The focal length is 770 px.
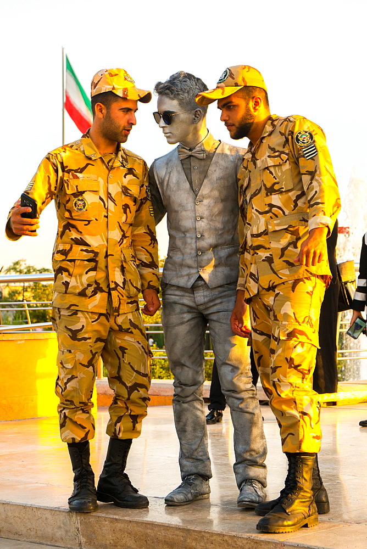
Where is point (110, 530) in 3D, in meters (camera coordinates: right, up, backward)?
(-0.33, -1.17, -3.50)

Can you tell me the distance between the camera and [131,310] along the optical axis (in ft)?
12.4

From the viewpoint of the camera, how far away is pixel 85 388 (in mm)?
3650

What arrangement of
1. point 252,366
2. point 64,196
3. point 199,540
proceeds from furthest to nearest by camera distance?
point 252,366 > point 64,196 > point 199,540

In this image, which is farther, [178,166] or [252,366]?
[252,366]

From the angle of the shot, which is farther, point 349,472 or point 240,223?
point 349,472

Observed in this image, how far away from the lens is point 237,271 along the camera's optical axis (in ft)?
12.7

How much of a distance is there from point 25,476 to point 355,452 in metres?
2.13

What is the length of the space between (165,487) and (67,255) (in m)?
1.36

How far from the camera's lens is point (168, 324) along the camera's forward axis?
3.89 metres

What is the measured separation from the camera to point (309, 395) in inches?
128

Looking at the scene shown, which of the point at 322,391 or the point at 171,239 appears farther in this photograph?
the point at 322,391

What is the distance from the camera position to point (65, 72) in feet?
61.7

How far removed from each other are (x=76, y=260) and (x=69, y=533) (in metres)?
1.30

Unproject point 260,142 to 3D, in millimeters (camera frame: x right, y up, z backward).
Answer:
(353, 603, -3512)

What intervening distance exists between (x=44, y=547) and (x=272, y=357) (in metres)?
1.49

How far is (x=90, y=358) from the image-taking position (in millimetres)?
3674

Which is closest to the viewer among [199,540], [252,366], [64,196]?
[199,540]

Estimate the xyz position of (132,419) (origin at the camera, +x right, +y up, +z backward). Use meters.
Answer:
(-0.25, -0.71, -3.75)

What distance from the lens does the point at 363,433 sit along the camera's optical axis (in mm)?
5812

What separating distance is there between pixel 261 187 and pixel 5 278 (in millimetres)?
5576

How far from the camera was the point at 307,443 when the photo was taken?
10.5 feet

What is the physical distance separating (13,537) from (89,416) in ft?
2.53
